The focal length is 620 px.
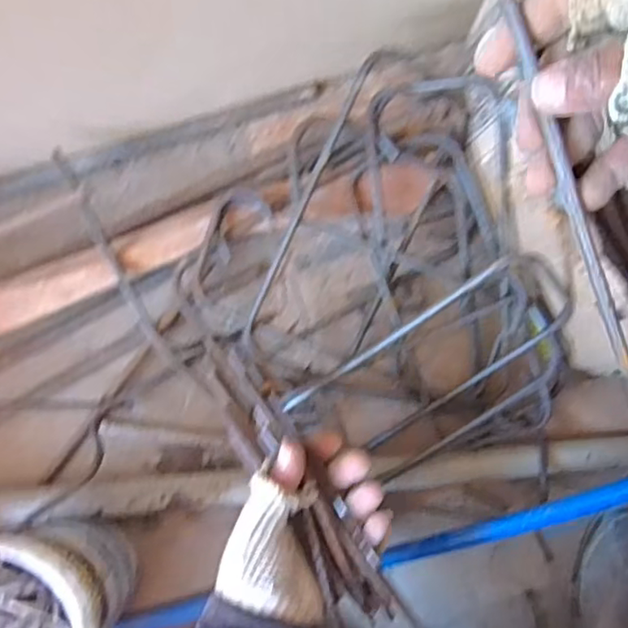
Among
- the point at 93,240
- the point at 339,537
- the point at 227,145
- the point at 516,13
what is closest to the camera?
the point at 516,13

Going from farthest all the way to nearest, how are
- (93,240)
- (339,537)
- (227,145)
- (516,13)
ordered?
1. (227,145)
2. (93,240)
3. (339,537)
4. (516,13)

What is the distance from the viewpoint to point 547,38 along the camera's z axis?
0.904ft

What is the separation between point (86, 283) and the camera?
20.78 inches

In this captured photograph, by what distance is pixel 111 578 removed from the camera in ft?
1.546

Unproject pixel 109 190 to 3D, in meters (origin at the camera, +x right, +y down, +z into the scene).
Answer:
(-0.175, -0.101, 0.596)

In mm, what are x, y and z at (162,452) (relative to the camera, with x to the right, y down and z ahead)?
(-130, 128, 552)

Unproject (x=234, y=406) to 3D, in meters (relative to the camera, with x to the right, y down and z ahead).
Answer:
(-0.051, 0.068, 0.427)

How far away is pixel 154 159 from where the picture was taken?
0.590 metres

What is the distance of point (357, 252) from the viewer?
1.851 ft

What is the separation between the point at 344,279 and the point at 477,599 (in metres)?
0.318

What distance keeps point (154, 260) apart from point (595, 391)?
1.288 feet

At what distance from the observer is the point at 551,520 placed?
438mm

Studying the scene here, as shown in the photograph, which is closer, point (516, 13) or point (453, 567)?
point (516, 13)

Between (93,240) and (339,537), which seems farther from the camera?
(93,240)

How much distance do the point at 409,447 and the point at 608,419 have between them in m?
0.193

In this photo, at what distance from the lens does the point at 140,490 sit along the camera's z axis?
0.520 meters

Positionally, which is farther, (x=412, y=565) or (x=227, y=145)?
(x=227, y=145)

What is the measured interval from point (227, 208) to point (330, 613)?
1.034 feet

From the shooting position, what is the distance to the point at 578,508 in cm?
43.1

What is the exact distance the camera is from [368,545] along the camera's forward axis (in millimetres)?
407

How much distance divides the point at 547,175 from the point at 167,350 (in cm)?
36.3

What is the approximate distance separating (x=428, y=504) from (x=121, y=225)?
0.376 meters
